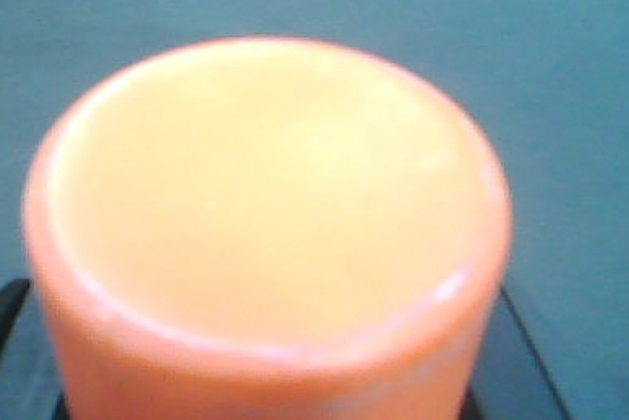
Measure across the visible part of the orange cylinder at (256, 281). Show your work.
Physical size ~ 4.3 cm
Edge pixels: (36, 281), (500, 281)
Size in the image = 500 - 36 = 464 px
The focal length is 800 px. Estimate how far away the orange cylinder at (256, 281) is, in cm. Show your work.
Distance from the camera = focal length * physical size / size in the image = 800 * 4.3 / 464 = 7.4 cm
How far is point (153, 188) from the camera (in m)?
0.082
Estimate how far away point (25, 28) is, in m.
0.622
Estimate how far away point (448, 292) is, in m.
0.071
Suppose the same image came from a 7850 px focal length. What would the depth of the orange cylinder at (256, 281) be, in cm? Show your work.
Distance from the camera = focal length * physical size / size in the image = 7850 * 4.3 / 464 = 72.7 cm
